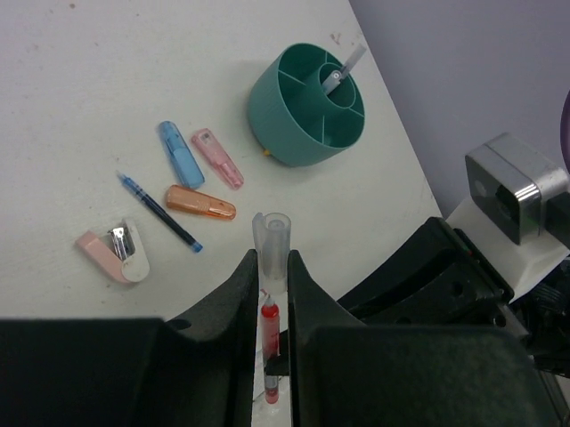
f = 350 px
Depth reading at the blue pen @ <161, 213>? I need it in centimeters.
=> 37.9 cm
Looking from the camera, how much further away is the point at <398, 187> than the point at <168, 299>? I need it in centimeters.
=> 28.7 cm
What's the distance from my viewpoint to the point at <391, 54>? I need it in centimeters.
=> 73.3 cm
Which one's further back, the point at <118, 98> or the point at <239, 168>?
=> the point at <239, 168>
